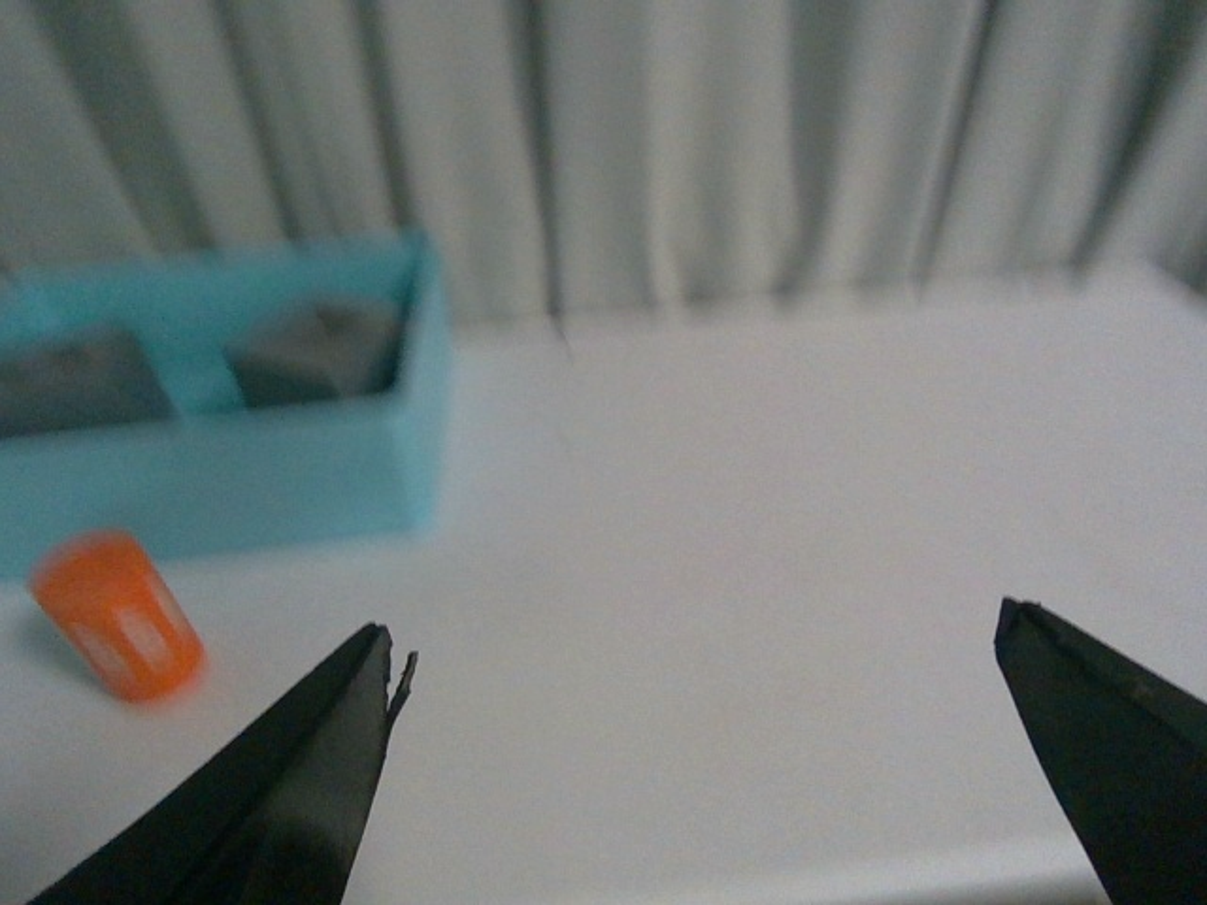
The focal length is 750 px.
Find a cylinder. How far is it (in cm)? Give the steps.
Position in the image: (119, 615)
Edge pixels: (66, 544), (178, 693)
Apparent size = √((178 - 66)² + (693 - 544)²) = 186 px
Real size ≈ 9.1 cm
Distance from the camera = focal length × real size / apparent size = 750 × 9.1 / 186 = 36.7 cm
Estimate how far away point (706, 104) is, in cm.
55.0
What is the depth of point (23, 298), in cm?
56.3
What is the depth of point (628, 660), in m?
0.40
